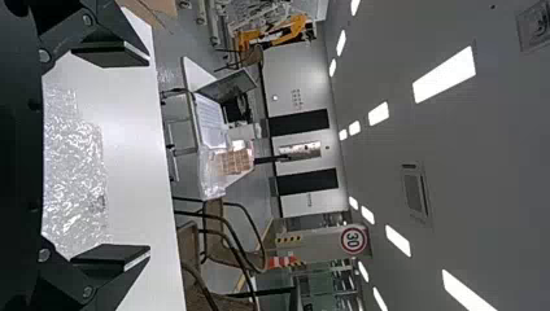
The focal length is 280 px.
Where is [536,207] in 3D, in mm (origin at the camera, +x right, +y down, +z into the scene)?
(1836, 385, 1999)

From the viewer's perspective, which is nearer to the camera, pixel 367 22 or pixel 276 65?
pixel 367 22

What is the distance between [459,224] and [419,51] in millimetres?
2065

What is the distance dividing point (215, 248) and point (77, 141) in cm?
172.1

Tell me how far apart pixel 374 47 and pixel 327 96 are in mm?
4613

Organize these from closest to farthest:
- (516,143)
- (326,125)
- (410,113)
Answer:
(516,143) → (410,113) → (326,125)

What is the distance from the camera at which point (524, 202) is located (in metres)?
2.091

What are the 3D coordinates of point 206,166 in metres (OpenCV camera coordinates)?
(-0.297, 0.051, 1.157)

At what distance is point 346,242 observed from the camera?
4744mm

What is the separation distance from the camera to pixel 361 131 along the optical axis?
6.972 m

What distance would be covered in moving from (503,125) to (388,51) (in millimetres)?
2633

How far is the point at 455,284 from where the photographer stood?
10.662 feet

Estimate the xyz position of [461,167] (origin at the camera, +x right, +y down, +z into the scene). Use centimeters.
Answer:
(186.2, 14.0, 286.6)

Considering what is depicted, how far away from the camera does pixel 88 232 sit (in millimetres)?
345

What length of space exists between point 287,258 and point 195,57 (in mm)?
3453

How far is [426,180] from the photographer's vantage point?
3.714 metres

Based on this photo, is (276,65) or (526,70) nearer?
(526,70)

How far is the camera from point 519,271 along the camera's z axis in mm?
2259

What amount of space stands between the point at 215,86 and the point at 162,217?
75.0cm

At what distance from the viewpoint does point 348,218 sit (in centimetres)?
1006.7

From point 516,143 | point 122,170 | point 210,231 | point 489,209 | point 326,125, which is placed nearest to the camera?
point 122,170

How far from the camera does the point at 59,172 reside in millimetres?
325

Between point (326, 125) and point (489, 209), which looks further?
point (326, 125)
